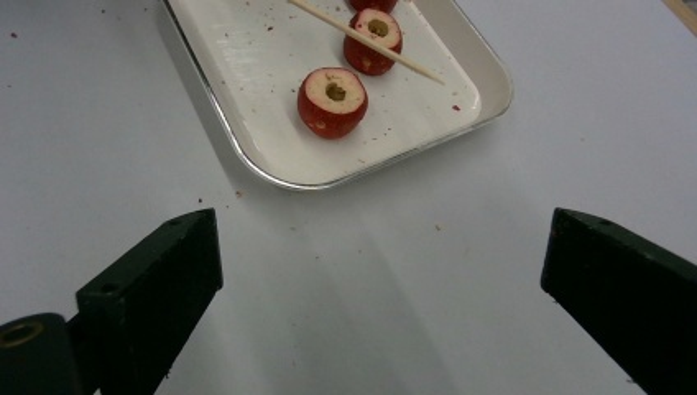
What depth does the camera see pixel <319, 147> at?
Answer: 16.3 cm
Is pixel <378, 120> nearer the camera than pixel <341, 297>, or is it the reverse?
Answer: pixel <341, 297>
How far away does pixel <323, 132> sit from the point where this was shot?
Answer: 15.7 cm
